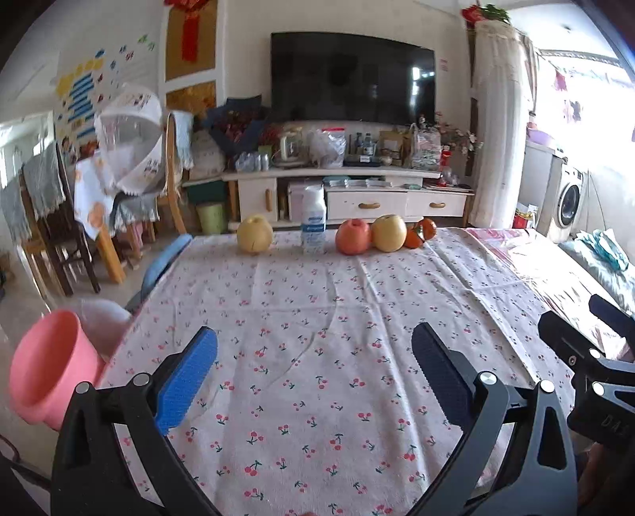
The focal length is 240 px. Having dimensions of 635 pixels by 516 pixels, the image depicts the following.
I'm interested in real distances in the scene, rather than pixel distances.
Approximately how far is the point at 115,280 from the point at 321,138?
4.987 feet

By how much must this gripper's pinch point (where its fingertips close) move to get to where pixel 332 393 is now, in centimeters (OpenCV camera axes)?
(2.1, 11.4, 11.1)

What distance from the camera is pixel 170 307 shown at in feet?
1.178

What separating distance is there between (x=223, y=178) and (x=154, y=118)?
0.593m

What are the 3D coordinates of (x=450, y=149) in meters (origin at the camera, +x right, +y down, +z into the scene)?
(1.045, -0.841, 1.516)

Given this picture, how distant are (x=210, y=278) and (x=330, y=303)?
0.234m

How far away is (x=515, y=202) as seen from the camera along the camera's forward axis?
1.415 m

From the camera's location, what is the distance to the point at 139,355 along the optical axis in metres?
0.264

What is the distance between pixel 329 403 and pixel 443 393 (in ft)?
0.630

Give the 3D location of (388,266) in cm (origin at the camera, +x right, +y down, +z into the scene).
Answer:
(14.6, 1.5, 46.4)

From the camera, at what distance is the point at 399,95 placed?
1.385 meters

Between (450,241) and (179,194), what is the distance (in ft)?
5.068

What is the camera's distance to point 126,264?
4.310 feet

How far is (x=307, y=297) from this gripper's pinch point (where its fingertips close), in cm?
26.0

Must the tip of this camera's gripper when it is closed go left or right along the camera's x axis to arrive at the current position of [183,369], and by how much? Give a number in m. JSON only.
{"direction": "left", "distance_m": 0.048}

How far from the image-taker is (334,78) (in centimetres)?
131.3

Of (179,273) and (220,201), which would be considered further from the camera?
(220,201)

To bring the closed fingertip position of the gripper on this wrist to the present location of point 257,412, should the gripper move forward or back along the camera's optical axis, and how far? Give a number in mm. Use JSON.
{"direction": "forward", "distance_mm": 87}

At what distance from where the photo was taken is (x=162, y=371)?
0.226 ft

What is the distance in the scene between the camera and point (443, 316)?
33.7cm

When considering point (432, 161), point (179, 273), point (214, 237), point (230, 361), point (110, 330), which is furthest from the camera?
point (432, 161)

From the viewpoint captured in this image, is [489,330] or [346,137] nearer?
[489,330]

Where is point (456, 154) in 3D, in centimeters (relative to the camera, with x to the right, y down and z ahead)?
(110.7, -81.0, 153.3)

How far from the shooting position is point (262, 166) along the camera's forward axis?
1363 mm

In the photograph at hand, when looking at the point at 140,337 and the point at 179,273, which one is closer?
the point at 140,337

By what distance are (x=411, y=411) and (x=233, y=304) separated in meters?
0.301

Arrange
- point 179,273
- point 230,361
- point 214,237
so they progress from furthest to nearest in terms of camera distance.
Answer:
point 214,237 > point 179,273 > point 230,361
